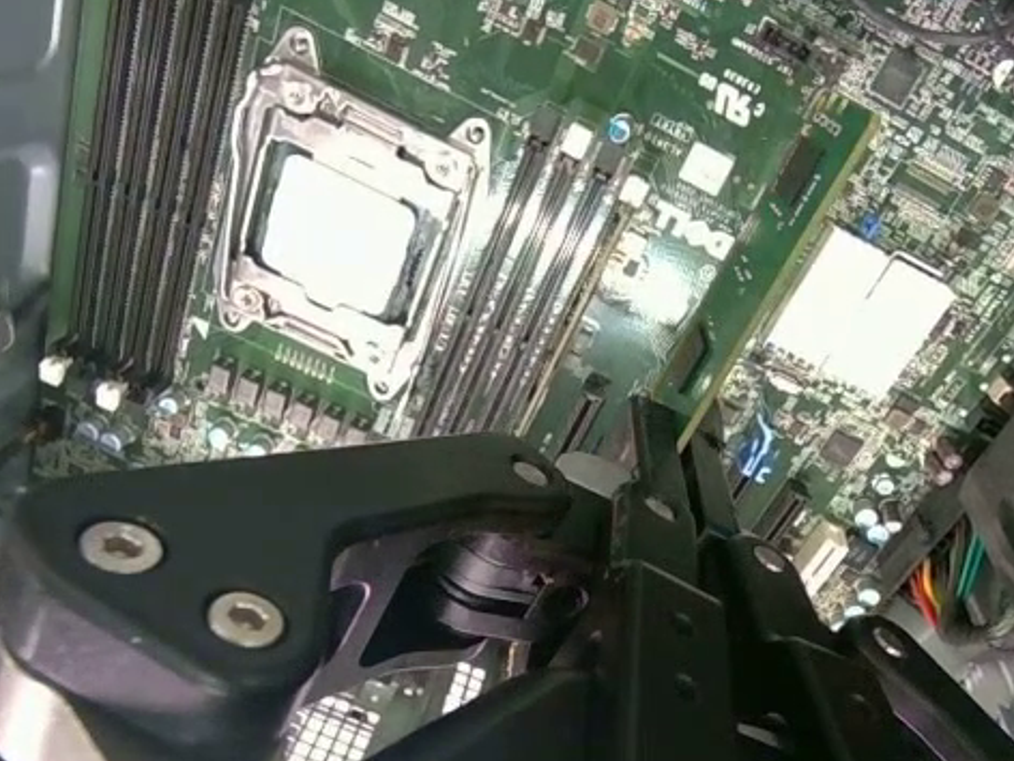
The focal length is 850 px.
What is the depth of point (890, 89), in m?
0.240
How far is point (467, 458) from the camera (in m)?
0.112
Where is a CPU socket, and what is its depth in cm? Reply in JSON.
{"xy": [340, 241], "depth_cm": 27.0}
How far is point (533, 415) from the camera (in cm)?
30.3
